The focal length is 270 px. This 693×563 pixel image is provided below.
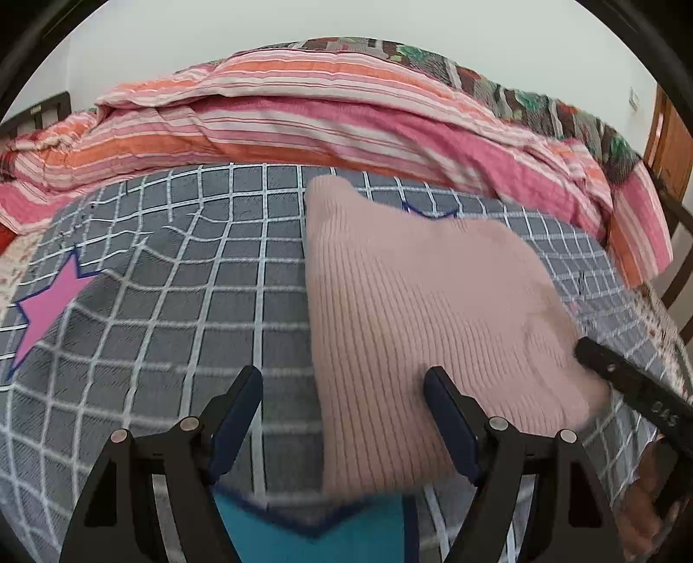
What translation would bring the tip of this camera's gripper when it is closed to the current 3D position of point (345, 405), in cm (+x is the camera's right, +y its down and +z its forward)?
(0.1, 1.1, -1.9)

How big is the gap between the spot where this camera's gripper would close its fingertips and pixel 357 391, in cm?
1.8

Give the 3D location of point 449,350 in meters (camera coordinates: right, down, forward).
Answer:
(0.056, 0.026, 0.130)

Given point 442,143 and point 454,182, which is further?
point 454,182

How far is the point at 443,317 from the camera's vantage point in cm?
14.4

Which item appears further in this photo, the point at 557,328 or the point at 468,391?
the point at 557,328

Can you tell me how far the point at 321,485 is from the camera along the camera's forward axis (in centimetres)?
10.6

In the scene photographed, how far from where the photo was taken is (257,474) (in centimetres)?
10.5

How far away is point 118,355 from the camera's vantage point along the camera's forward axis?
0.133 meters

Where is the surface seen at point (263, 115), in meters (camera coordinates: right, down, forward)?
(-0.107, -0.252, 0.287)

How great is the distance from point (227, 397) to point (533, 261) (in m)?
0.256

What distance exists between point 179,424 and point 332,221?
0.188 metres

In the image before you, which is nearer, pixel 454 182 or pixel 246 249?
pixel 246 249

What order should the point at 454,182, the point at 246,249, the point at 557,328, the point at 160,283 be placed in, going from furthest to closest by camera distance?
the point at 454,182
the point at 246,249
the point at 160,283
the point at 557,328

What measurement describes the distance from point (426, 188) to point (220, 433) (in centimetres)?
35.1

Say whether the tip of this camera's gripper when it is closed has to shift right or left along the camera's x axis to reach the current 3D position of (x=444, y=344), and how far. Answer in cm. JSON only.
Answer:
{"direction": "right", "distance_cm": 5.4}

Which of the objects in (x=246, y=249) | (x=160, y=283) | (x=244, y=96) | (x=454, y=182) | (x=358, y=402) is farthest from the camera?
(x=454, y=182)

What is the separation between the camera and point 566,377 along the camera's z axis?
11.6 centimetres

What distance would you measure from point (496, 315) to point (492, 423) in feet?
0.323

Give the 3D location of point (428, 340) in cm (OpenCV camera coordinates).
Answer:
(4.4, 2.0, 13.2)

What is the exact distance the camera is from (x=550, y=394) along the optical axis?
10.8 cm

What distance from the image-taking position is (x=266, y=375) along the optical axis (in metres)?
0.151

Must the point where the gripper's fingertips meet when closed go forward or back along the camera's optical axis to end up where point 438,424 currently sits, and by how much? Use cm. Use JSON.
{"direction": "back", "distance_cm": 3.6}

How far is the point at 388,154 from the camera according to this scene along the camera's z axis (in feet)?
1.078

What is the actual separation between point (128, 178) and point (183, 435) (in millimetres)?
483

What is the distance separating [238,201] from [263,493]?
0.291 metres

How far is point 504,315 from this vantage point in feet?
0.497
